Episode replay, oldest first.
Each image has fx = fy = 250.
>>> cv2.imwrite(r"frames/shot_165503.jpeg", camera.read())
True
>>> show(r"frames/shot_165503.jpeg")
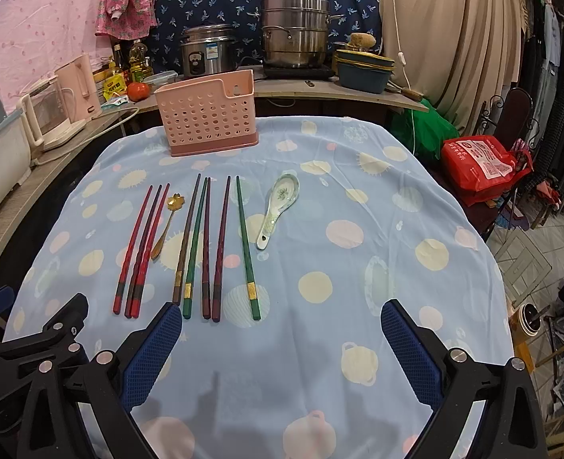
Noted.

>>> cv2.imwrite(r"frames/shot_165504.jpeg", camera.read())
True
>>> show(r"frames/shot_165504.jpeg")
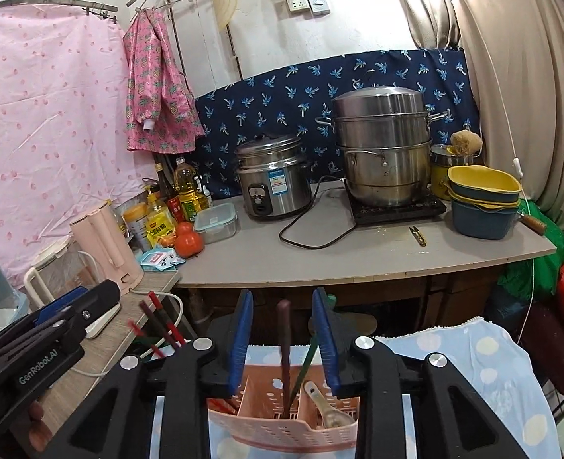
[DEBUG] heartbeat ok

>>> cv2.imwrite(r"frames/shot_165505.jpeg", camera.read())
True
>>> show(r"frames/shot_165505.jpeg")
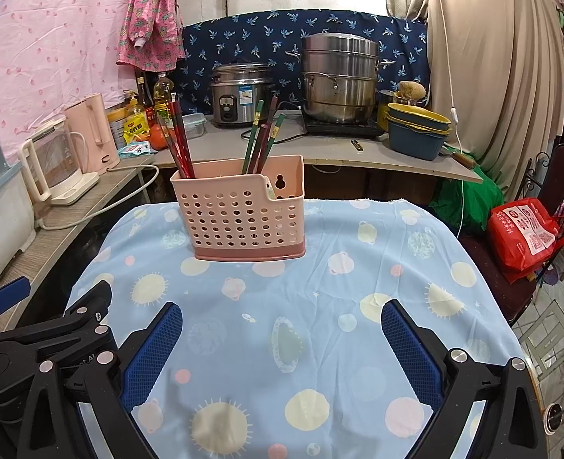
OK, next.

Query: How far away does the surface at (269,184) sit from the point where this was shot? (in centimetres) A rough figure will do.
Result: 36
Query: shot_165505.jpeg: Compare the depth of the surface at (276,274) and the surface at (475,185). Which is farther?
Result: surface at (475,185)
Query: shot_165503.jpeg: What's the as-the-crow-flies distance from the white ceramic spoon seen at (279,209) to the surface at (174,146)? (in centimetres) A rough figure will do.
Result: 29
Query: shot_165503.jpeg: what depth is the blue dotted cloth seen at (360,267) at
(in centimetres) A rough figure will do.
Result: 26
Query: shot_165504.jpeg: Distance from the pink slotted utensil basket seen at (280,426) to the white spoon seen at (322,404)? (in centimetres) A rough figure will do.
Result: 7
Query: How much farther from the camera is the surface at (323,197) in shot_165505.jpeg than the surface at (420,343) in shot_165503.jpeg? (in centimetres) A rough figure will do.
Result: 76
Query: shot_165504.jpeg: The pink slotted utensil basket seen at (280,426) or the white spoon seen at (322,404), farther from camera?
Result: white spoon
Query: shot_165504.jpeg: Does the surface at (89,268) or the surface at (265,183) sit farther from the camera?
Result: surface at (265,183)
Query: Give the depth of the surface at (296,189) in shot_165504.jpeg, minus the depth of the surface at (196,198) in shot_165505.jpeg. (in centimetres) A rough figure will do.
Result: 48
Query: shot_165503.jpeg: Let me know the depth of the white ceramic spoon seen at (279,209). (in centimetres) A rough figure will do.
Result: 33
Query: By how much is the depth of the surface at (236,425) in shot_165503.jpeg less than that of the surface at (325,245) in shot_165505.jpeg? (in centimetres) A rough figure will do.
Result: 26
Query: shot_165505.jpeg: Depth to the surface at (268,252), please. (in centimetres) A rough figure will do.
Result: 39
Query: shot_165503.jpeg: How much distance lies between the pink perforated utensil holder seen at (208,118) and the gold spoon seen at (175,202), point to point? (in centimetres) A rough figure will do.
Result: 19
